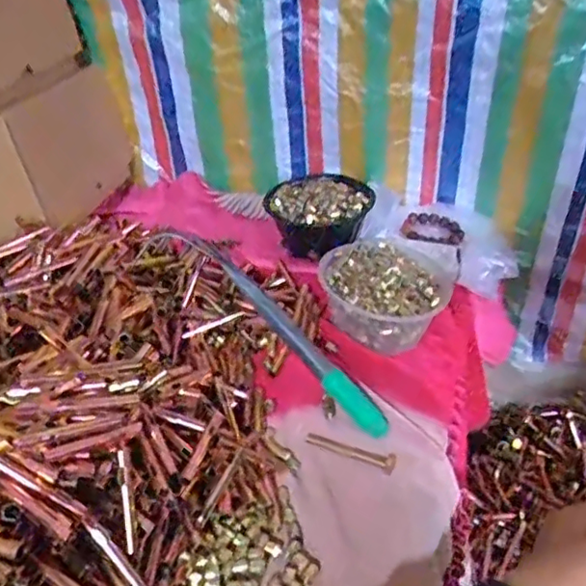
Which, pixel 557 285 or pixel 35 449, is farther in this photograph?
pixel 557 285

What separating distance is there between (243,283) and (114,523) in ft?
1.037

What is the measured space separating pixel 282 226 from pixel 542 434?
610 millimetres

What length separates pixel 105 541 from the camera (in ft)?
1.591

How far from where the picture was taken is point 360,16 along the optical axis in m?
0.847

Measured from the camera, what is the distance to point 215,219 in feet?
3.281

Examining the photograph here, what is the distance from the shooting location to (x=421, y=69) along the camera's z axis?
0.867m

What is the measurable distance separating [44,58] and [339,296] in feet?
1.740

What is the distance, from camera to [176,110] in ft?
3.295

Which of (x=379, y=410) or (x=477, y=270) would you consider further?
(x=477, y=270)

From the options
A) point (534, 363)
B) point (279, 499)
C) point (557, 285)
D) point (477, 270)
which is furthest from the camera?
point (534, 363)

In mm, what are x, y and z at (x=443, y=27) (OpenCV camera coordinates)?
(201, -353, 810)

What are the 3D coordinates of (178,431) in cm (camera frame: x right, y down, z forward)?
(-10.9, 13.2, 58.0)

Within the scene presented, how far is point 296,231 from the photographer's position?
0.900 metres

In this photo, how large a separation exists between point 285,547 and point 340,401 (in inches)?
6.66

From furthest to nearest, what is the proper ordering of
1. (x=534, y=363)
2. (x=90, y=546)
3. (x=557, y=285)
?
(x=534, y=363) → (x=557, y=285) → (x=90, y=546)

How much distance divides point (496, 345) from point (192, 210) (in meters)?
0.585

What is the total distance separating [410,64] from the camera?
865mm

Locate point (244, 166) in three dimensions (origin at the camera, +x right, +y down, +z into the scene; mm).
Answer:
(-84, -219, 1054)

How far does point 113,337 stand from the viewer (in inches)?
24.21

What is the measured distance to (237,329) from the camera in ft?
2.432

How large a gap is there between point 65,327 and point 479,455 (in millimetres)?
735

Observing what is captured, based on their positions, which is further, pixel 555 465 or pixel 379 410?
pixel 555 465
